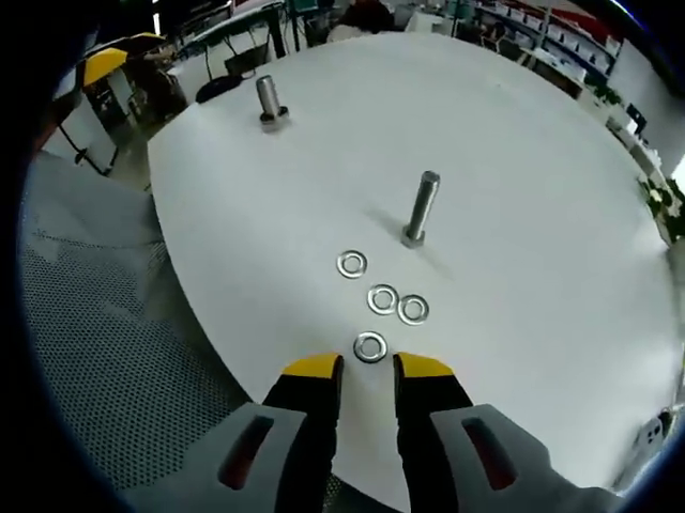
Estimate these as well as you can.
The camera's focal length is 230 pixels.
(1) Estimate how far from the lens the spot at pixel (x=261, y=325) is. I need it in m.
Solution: 0.134 m
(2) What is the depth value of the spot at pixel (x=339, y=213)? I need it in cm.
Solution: 16.9 cm
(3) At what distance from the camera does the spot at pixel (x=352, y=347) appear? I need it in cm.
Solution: 12.8 cm
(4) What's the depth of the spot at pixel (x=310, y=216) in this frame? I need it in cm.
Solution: 16.9 cm
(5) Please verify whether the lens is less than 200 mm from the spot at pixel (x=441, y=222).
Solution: yes
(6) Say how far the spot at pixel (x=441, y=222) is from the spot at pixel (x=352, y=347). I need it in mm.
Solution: 110 mm
